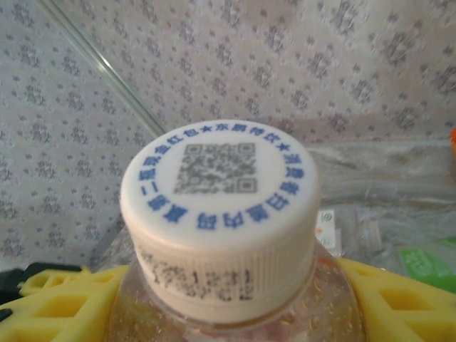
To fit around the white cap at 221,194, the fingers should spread 0.042 m.
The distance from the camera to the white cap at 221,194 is 0.059 m.
